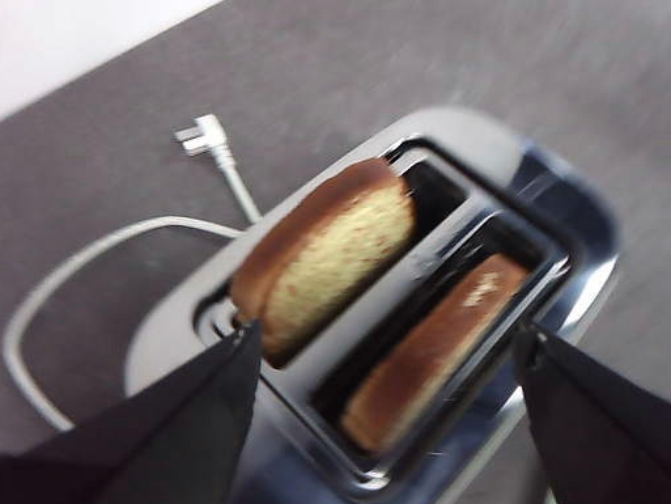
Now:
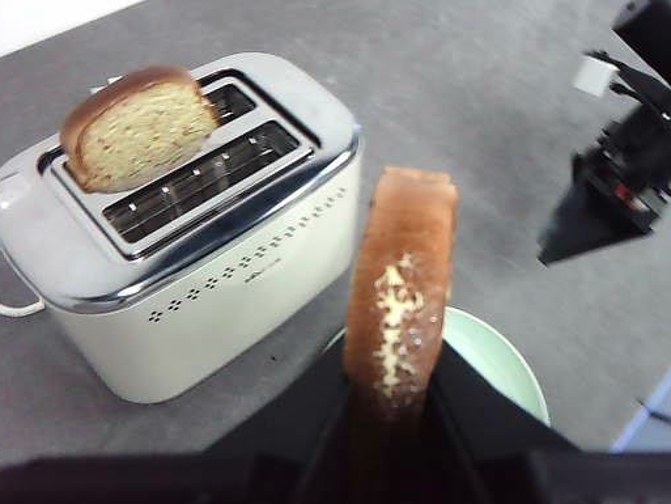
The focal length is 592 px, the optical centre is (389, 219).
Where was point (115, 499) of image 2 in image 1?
on the gripper
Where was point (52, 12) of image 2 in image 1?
[113, 31]
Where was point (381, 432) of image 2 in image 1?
moved
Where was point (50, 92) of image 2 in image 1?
[122, 134]
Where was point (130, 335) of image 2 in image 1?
out of view
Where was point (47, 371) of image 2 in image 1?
out of view
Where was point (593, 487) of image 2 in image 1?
on the gripper
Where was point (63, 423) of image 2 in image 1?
out of view
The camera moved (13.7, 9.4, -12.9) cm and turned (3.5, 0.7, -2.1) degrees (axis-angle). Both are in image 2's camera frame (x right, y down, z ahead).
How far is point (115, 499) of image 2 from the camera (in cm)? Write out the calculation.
Match in image 1: it moves with the camera, so can't triangulate
Depth ≈ 5.2 cm
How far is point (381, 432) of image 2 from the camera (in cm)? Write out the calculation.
Match in image 1: it moved, so can't triangulate
Depth ≈ 9.7 cm
